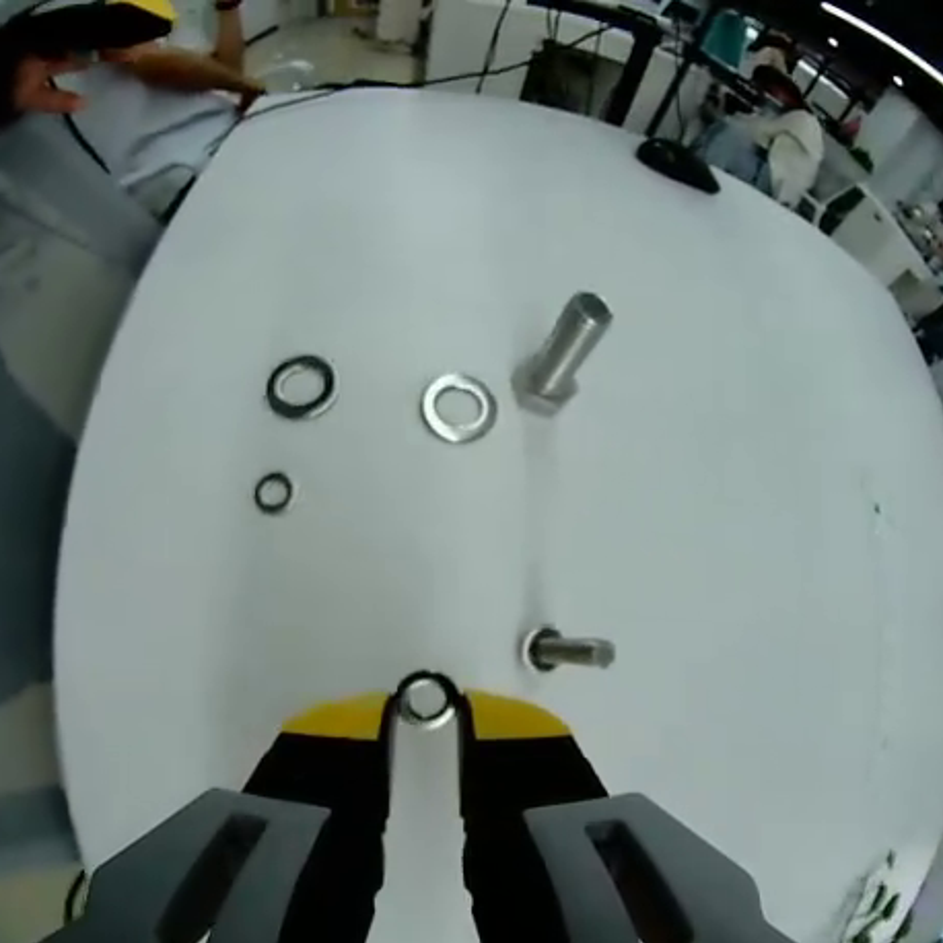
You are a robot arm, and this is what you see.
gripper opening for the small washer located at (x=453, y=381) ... 35 millimetres
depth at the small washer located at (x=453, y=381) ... 206 millimetres
